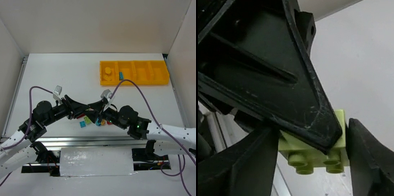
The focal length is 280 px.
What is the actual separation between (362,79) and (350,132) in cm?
42.6

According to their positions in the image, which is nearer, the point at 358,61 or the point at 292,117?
the point at 292,117

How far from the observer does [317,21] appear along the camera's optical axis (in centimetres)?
71.9

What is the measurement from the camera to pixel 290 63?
141 millimetres

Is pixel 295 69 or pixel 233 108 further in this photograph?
pixel 233 108

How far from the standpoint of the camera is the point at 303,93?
133 millimetres

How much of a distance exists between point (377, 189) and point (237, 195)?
1.57 inches

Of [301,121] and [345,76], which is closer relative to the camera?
[301,121]

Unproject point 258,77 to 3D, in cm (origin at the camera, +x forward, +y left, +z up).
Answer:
(14.1, 1.8, 1.0)

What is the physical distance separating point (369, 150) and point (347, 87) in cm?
44.4

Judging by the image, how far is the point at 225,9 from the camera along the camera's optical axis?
0.479 feet

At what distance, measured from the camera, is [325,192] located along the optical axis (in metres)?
0.412

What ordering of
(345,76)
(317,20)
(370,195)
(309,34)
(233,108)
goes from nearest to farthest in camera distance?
1. (370,195)
2. (233,108)
3. (309,34)
4. (345,76)
5. (317,20)

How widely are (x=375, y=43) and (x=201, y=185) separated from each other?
0.579 m

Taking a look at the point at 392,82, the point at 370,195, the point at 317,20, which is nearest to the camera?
the point at 370,195

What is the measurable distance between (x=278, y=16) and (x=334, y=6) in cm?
65.1

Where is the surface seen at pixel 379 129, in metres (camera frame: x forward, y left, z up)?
(0.456, -0.138, -0.052)

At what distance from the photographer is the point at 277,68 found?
13.9 centimetres

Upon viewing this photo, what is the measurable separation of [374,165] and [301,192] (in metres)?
0.359

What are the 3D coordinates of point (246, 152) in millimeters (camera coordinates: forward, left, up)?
(100, 17, -19)

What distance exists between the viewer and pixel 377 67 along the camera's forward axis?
1.794ft

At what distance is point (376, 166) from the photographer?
0.084 metres

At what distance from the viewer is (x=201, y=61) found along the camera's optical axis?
0.469 feet
